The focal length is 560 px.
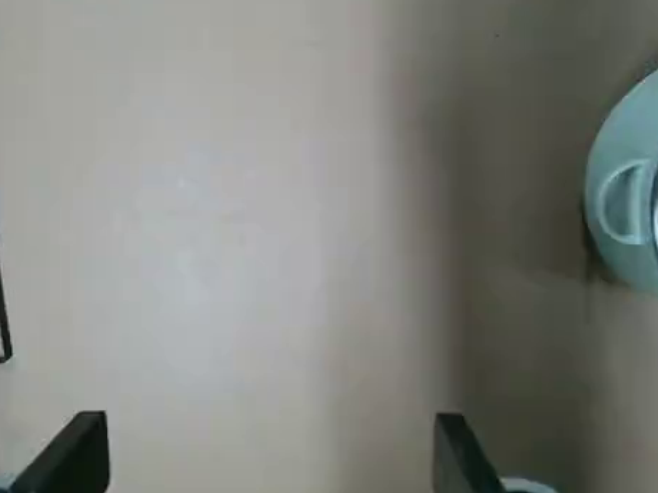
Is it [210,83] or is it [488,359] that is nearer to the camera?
[210,83]

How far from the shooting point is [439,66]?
0.55 meters

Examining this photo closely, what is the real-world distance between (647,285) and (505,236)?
137 mm

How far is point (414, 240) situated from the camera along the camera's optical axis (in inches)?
23.34

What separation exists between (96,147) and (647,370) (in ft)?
2.12

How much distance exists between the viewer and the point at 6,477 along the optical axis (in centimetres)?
65.2

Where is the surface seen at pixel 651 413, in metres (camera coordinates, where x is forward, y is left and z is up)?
(0.641, -0.364, -0.189)

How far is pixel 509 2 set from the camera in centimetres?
54.1

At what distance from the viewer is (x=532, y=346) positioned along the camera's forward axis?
621 mm

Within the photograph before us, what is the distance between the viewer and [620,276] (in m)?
0.59

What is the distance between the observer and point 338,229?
1.934 ft

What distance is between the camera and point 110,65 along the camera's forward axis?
0.55m

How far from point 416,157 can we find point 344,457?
1.162 feet

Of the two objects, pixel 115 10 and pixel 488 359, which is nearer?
pixel 115 10

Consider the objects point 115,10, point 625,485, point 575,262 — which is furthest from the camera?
point 625,485

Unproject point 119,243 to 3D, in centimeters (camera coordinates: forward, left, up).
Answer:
(59.0, 22.7, 0.3)

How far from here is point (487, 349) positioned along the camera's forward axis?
2.038 feet

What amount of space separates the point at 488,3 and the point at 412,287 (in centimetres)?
29.5

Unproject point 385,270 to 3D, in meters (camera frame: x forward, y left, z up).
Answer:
(0.600, -0.060, -0.026)

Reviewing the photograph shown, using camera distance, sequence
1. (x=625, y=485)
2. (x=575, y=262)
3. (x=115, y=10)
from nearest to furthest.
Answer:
1. (x=115, y=10)
2. (x=575, y=262)
3. (x=625, y=485)

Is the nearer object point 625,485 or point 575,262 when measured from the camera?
point 575,262

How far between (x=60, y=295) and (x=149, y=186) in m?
0.16

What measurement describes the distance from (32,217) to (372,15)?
41.4cm
